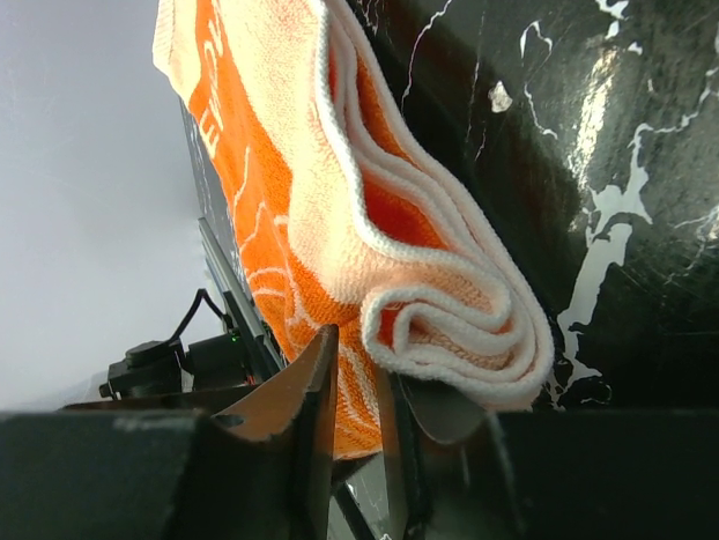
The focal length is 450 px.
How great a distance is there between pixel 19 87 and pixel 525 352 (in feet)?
2.295

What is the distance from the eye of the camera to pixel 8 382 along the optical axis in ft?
2.470

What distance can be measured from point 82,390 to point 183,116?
548 mm

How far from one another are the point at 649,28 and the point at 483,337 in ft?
0.205

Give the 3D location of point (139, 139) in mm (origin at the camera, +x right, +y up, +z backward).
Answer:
(-316, 187, -649)

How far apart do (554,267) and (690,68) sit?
44 mm

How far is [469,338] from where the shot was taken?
0.099 m

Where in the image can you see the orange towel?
(288, 167)

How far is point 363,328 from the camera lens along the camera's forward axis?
10.4 cm

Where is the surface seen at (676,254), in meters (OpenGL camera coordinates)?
(0.052, 0.002, -0.074)

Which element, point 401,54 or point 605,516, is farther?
point 401,54

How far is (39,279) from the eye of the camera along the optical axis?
0.691m

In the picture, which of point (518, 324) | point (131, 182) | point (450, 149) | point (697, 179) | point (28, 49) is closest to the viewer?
point (697, 179)

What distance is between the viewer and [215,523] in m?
0.044

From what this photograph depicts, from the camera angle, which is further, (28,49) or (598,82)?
(28,49)

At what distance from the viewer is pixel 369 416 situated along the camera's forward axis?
148mm

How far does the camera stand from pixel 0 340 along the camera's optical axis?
2.337ft

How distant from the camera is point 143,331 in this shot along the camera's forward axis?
811 millimetres
